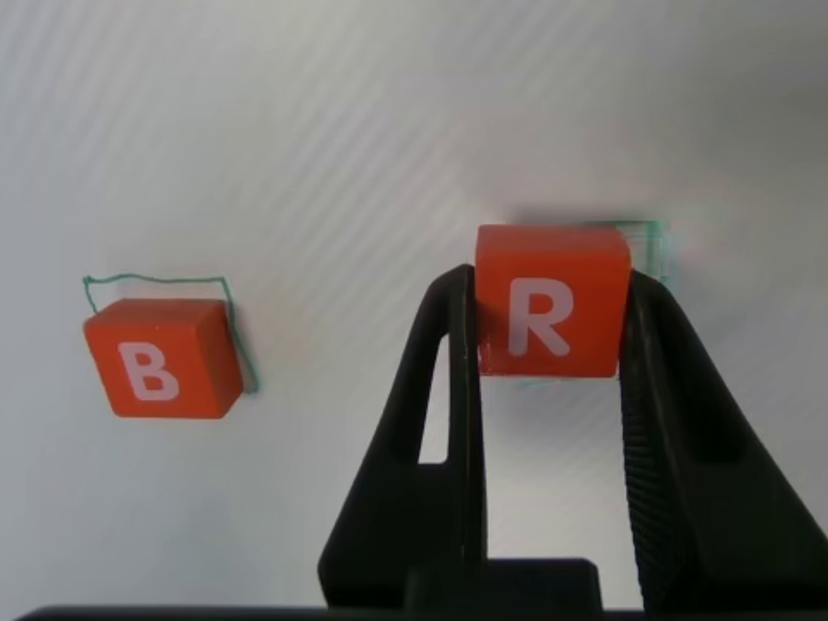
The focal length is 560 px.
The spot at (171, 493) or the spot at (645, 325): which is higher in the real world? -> The spot at (645, 325)
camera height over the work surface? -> 13.3 cm
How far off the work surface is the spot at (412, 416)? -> 6.4 cm
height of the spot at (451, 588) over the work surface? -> 9.3 cm
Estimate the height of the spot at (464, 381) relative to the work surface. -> 5.8 cm
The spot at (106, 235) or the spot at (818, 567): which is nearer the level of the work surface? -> The spot at (106, 235)
